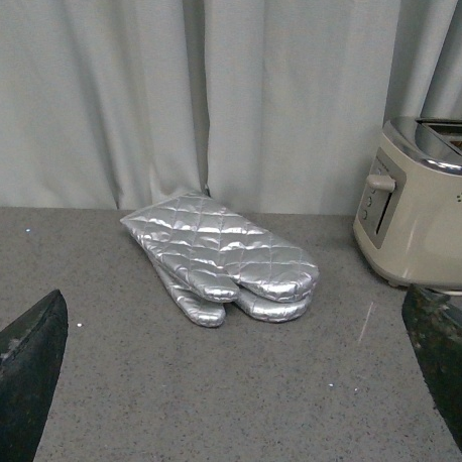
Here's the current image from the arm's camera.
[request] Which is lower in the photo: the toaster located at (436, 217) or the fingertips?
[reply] the fingertips
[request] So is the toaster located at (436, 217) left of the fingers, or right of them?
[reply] right
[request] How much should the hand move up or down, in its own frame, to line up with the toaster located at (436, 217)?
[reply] down: 153 mm
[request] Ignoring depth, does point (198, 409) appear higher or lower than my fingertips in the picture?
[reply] lower
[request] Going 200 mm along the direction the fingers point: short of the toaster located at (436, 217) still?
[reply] yes
